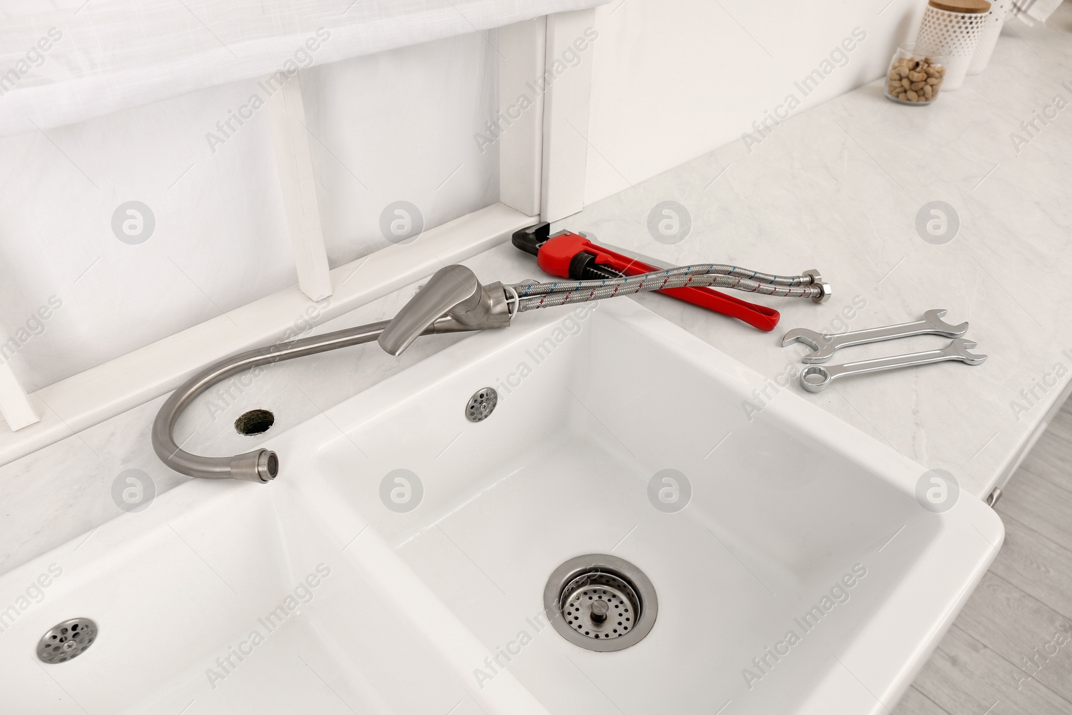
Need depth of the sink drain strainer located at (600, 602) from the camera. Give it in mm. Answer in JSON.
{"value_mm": 988}
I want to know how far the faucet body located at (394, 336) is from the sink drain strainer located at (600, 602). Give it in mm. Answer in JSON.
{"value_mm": 344}
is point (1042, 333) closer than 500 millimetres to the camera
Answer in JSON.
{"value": false}
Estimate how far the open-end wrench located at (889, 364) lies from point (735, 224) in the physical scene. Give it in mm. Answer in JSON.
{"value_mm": 319}
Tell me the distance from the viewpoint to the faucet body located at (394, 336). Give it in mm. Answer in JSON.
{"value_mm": 885}
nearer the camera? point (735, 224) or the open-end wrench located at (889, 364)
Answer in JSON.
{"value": "open-end wrench located at (889, 364)"}
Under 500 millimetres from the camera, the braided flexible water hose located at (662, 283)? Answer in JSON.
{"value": false}
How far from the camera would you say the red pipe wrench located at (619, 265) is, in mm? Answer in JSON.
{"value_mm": 1098}
